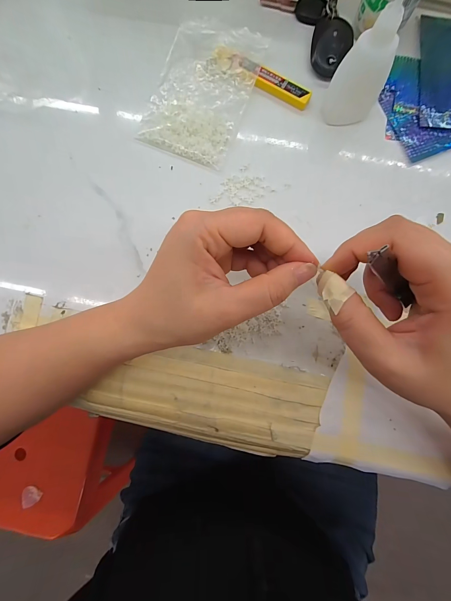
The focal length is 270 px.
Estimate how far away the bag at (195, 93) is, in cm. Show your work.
Endpoints: (243, 28), (192, 161)
Real span: about 13.4 cm
Apparent span = sqrt((243 - 192)^2 + (161 - 28)^2) = 142 px
Distance from the camera = focal length * real span / apparent span = 270 * 13.4 / 142 = 25.5 cm
